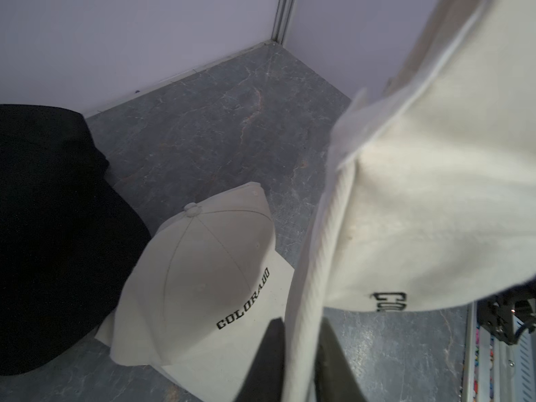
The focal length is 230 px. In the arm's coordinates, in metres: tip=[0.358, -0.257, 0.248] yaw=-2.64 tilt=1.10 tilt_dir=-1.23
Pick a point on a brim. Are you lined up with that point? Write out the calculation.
Brim: pixel (42, 315)
Spot straight below the gripper: (293, 331)
Error right in the picture ≈ -0.187 m
Error up in the picture ≈ 0.026 m
Picture right, in the arm's axes = (cos(yaw), sin(yaw)) = (cos(-2.64), sin(-2.64)) = (-0.877, -0.481)
Picture up, in the arm's axes = (-sin(yaw), cos(yaw)) = (0.481, -0.877)
Move = error right × picture right + error up × picture up = -0.187 × (-0.877, -0.481) + 0.026 × (0.481, -0.877) = (0.177, 0.067) m
New position = tip + move = (0.358, -0.257) + (0.177, 0.067) = (0.535, -0.190) m
Distance to move = √(0.177² + 0.067²) = 0.189 m
Lined up (within 0.02 m)? 0.189 ≥ 0.02, so no
